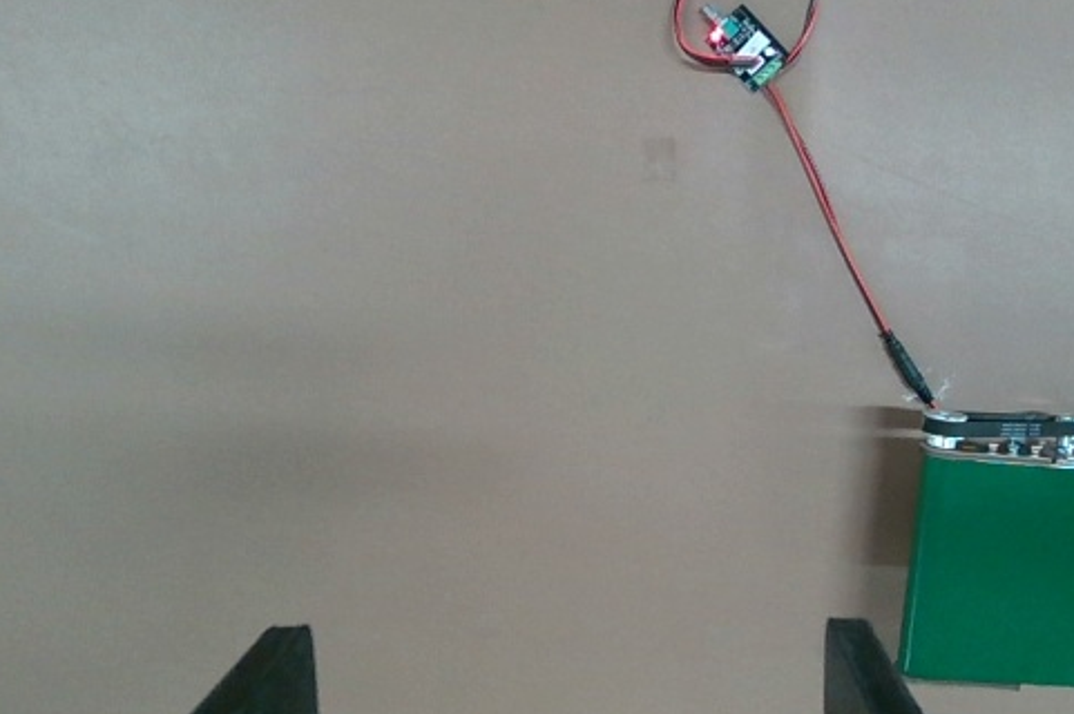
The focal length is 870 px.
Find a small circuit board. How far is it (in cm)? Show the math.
Position in the image: (740, 36)
Opposite edges: (711, 7), (773, 76)
Size in the image = √((773 - 711)² + (76 - 7)²) = 93 px
Real size ≈ 6.4 cm
Distance = focal length × real size / size in the image = 870 × 6.4 / 93 = 59.9 cm
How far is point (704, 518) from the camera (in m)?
0.622
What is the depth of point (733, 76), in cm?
59.0
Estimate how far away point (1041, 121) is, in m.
0.601
